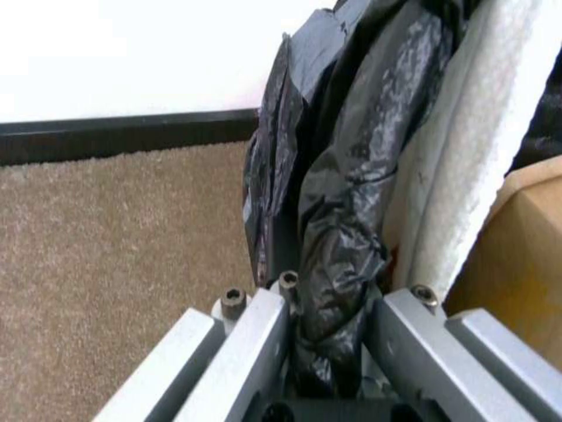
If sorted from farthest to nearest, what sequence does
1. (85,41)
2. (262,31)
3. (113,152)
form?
(113,152) > (262,31) > (85,41)

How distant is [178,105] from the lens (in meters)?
0.352

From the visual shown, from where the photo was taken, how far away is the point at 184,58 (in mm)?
311

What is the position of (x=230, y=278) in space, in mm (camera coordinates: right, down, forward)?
(-63, 65, 367)

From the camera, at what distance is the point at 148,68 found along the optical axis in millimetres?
307

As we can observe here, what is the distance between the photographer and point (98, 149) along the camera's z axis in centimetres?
35.0

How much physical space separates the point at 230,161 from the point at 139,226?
0.136m

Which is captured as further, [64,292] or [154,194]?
[154,194]

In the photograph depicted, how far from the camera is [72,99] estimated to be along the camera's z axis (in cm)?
30.7

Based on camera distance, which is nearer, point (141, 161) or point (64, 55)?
point (64, 55)

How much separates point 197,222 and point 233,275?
69 millimetres

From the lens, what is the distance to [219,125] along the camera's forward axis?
0.381 m

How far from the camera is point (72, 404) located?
0.947 feet

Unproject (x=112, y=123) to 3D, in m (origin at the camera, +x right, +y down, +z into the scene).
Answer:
(-0.197, -0.077, 0.333)

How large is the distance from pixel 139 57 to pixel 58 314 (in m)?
0.224

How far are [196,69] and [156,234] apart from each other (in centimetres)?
15.7

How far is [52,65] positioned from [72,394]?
24.7 centimetres

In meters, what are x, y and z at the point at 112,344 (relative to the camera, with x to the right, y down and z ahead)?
(-0.184, 0.110, 0.312)

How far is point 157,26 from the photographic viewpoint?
0.273 metres

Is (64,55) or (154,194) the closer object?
(64,55)

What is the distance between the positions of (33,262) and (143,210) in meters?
0.118

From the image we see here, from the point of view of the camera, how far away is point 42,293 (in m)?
0.307

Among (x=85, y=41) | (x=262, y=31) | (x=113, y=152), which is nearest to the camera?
(x=85, y=41)
